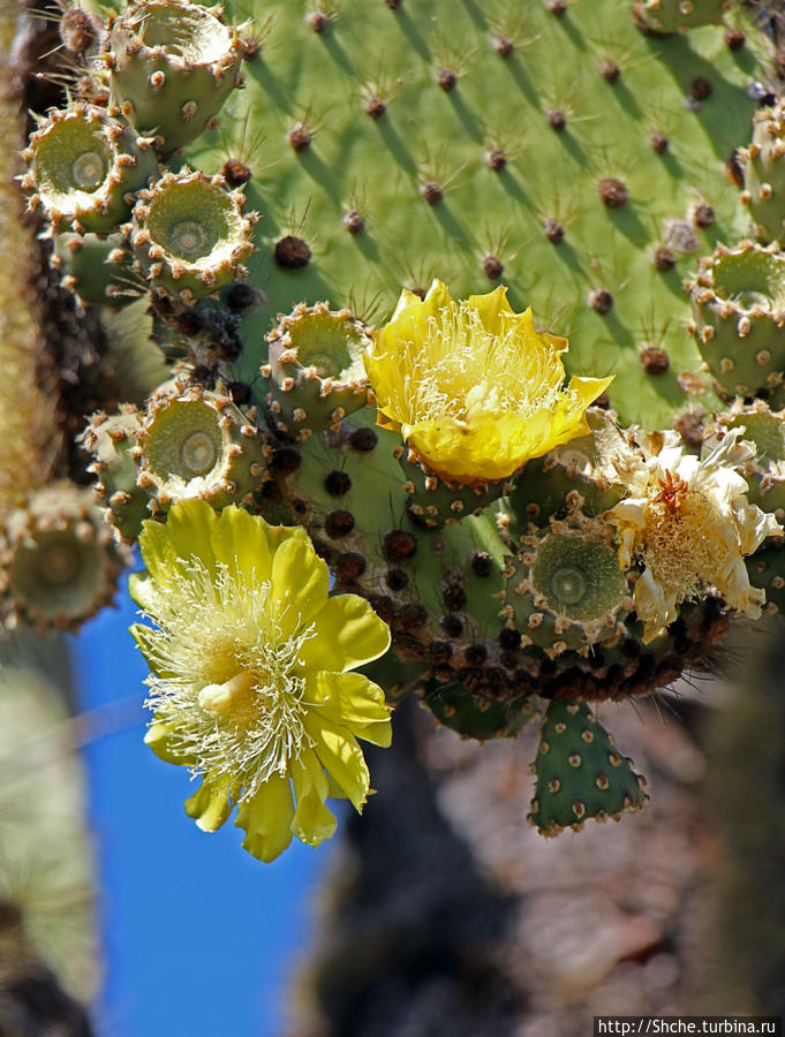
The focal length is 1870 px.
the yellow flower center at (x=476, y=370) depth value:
39.4 cm
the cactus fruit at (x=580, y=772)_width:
2.7 cm
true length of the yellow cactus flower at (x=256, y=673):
7.4 cm
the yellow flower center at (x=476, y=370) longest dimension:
3.3 cm
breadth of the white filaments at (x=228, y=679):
3.3 cm
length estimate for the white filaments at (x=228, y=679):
5.0 cm
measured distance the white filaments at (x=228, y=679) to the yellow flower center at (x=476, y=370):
8.3 cm
